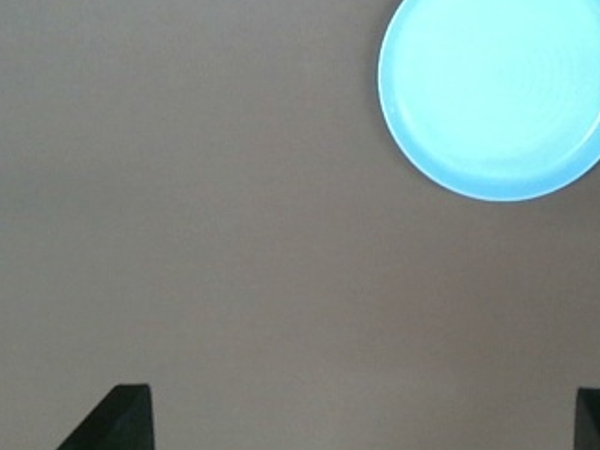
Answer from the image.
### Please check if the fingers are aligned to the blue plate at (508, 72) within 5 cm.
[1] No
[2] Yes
1

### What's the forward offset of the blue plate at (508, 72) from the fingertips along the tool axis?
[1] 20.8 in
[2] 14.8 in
2

